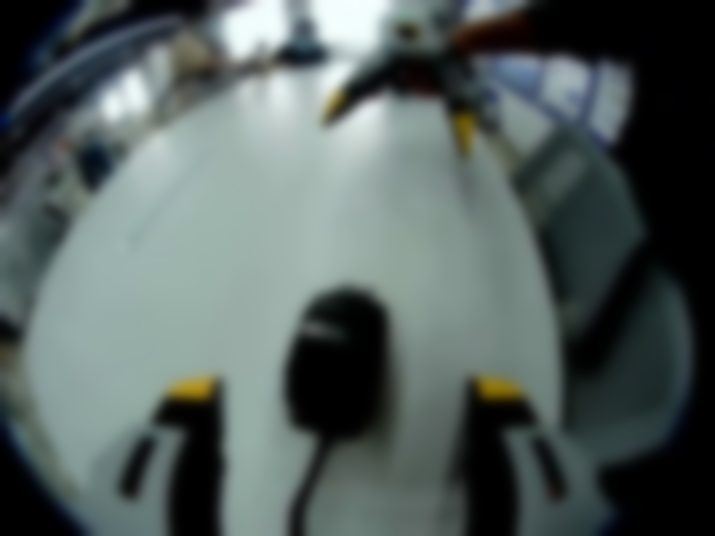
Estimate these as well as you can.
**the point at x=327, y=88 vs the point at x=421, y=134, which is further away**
the point at x=327, y=88

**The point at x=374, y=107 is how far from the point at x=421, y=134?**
0.193m

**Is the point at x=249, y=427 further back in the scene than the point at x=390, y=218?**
no

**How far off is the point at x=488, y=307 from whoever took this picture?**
0.202m

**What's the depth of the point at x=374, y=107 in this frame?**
0.503m

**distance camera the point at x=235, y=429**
0.148m

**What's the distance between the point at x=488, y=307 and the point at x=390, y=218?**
0.149m

